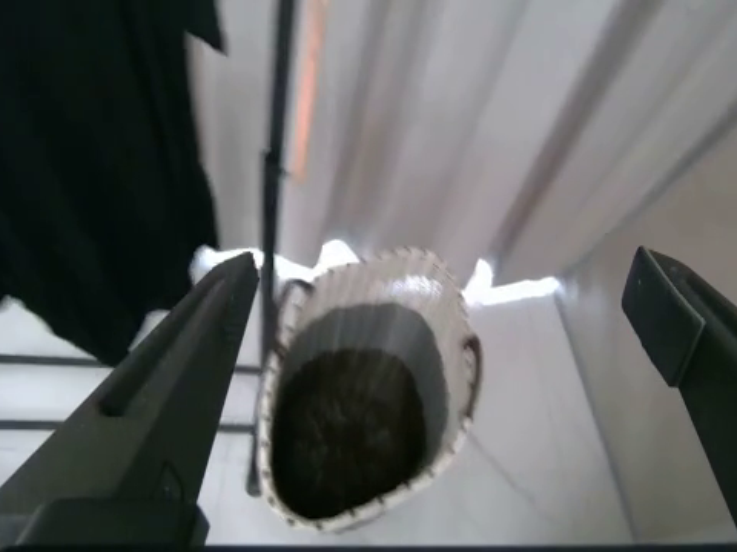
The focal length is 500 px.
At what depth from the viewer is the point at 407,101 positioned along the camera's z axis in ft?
3.297

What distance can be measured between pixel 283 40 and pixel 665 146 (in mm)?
1078

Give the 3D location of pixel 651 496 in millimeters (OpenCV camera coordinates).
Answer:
(678, 529, 1123)

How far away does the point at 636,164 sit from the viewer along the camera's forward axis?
3.978 ft

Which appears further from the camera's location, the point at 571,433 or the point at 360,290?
the point at 571,433

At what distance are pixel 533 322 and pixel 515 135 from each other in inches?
23.09

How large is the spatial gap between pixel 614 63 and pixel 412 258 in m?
0.592

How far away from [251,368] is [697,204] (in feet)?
3.775

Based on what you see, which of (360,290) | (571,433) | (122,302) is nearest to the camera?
(122,302)

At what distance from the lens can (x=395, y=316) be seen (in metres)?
1.056

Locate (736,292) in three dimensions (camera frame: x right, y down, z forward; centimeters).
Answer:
(79.9, 3.5, 100.5)

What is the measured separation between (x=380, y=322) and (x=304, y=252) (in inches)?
14.80

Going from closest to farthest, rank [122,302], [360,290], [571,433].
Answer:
[122,302] → [360,290] → [571,433]

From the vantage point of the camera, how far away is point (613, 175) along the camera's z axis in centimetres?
124.6

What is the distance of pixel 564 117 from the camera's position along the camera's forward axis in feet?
3.542

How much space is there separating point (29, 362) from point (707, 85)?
160.1cm

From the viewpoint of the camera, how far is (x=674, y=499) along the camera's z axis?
3.505ft

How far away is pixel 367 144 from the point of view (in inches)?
43.30

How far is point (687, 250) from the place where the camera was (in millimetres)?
1146

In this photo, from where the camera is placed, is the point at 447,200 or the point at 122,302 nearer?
the point at 122,302

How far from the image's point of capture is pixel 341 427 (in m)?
1.148

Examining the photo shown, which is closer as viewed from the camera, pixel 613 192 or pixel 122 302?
pixel 122 302

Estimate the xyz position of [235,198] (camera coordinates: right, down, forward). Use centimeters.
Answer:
(-30.3, -17.9, 115.9)
